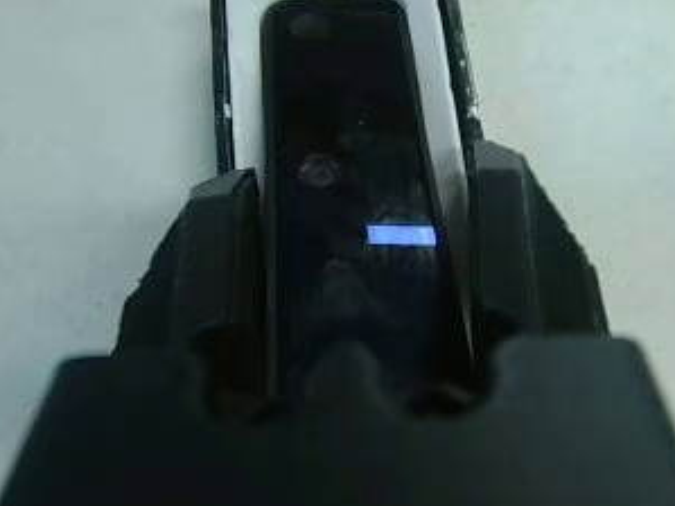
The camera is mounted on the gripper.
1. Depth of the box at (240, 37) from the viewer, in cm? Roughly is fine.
12
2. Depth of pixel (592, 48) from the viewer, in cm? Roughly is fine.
14
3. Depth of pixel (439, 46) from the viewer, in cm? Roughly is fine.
12
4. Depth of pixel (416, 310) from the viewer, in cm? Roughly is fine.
10
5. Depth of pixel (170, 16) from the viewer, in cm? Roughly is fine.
15
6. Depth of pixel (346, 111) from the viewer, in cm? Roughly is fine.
12
